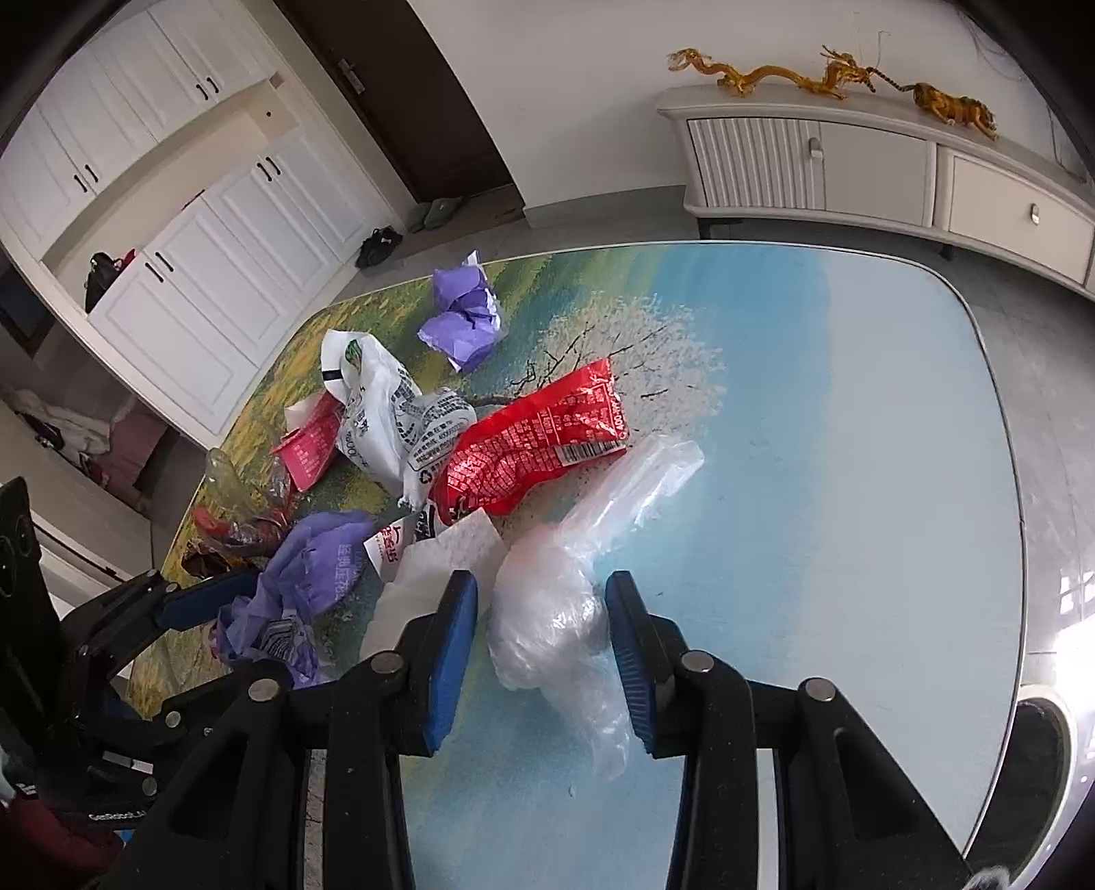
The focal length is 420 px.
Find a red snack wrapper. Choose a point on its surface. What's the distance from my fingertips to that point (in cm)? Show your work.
Where the fingertips would meet: pixel (543, 593), depth ~ 12.9 cm
Red snack wrapper: pixel (572, 422), depth ~ 13.5 cm
Ahead = object depth - fingertip depth = 13.5 - 12.9 = 0.6 cm
Right of the fingertips ~ 0.9 cm
Down from the fingertips ~ -5.4 cm
Straight-line distance = sqrt(ahead**2 + right**2 + down**2) = sqrt(0.6**2 + 0.9**2 + (-5.4)**2) = 5.5 cm
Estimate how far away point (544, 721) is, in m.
0.116
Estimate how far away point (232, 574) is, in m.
0.150
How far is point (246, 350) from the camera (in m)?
1.464
